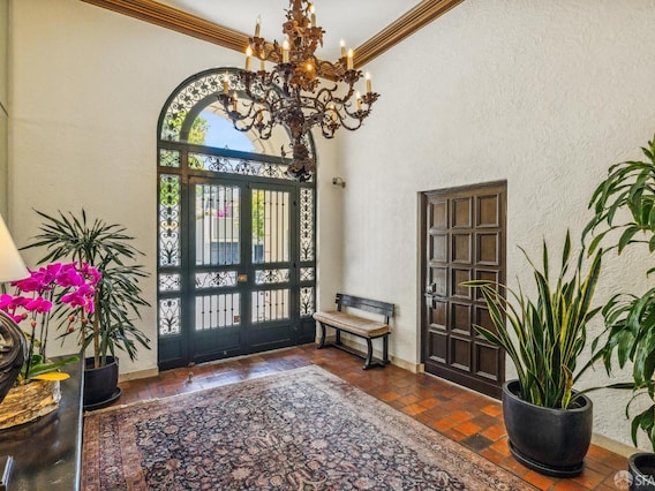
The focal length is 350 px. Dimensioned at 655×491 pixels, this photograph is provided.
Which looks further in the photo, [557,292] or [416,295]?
[416,295]

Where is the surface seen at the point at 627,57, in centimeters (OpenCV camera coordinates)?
(210, -132, 248)

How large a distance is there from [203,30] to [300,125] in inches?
107

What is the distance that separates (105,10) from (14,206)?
2.23 meters

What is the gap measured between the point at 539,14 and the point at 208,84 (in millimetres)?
3537

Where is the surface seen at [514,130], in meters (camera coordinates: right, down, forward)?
(1.66, -1.02, 3.13)

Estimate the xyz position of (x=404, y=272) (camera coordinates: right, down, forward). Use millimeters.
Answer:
(916, 327, 4208)

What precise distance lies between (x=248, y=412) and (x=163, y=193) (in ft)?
8.50

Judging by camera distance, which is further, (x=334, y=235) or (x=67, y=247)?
(x=334, y=235)

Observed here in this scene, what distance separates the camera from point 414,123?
4.05m

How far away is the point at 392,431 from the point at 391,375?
124 cm

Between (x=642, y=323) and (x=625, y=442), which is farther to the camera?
(x=625, y=442)

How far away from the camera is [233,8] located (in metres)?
3.84

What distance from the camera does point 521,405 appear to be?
7.69ft

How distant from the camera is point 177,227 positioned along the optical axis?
162 inches

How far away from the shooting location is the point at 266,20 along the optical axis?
159 inches

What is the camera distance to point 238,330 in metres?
4.57

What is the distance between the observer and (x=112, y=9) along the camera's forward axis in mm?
3675

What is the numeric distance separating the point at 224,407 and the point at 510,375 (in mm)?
2584

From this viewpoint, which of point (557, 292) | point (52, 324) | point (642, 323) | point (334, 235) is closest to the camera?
point (642, 323)

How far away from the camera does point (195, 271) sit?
424cm

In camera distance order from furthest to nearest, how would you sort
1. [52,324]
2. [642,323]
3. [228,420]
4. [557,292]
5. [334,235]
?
1. [334,235]
2. [52,324]
3. [228,420]
4. [557,292]
5. [642,323]

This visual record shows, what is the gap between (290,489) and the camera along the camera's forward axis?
2.12m
